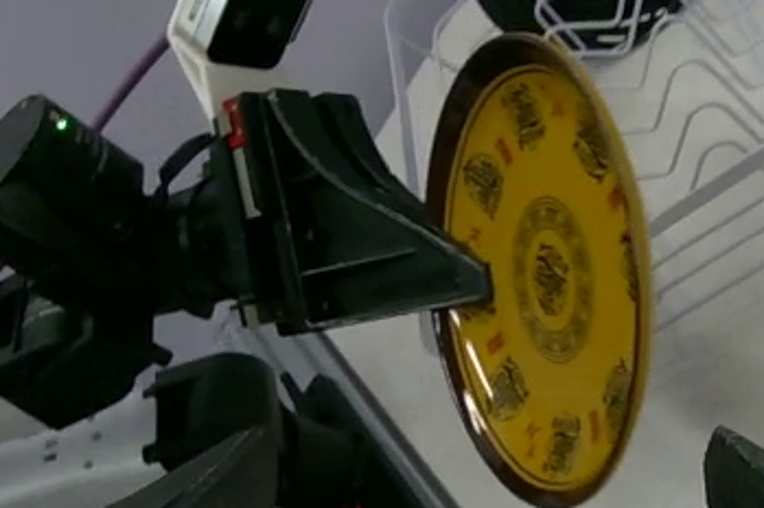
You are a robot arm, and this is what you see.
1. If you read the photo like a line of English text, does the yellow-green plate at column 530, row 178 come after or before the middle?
after
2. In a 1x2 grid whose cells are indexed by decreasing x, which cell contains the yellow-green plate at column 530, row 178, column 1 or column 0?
column 0
